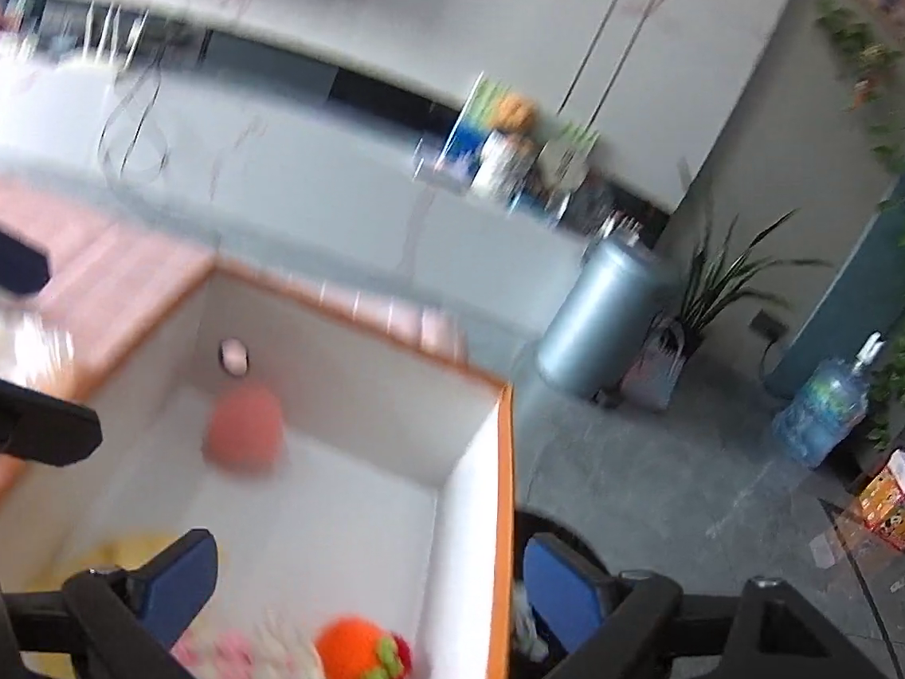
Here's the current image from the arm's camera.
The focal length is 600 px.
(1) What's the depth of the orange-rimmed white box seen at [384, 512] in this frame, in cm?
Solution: approximately 40.7 centimetres
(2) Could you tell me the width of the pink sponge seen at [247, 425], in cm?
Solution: approximately 5.0 centimetres
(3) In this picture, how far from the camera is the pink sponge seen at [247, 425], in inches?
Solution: approximately 15.3 inches
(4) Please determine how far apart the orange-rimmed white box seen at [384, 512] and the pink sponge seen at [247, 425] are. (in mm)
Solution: approximately 110 millimetres
